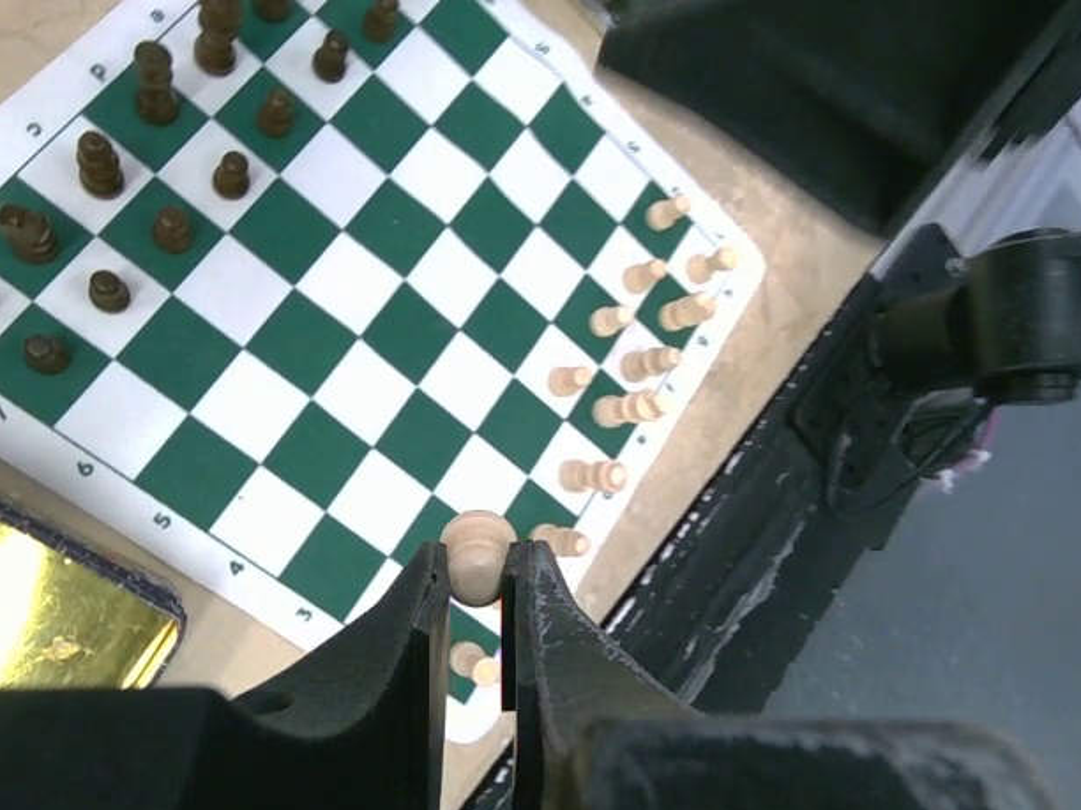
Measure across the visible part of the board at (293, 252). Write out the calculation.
Actual span ≈ 33.5 cm
Edge pixels: (26, 83), (642, 474)
Span in the image = √((642 - 26)² + (474 - 83)²) = 730 px
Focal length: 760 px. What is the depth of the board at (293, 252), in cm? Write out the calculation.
Distance from the camera = focal length · actual span / span in the image = 760 · 33.5 / 730 = 34.9 cm
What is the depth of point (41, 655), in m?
0.29
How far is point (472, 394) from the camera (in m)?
0.38
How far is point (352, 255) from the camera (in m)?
0.36
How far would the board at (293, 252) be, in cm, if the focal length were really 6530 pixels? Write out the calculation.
Distance from the camera = focal length · actual span / span in the image = 6530 · 33.5 / 730 = 299.7 cm
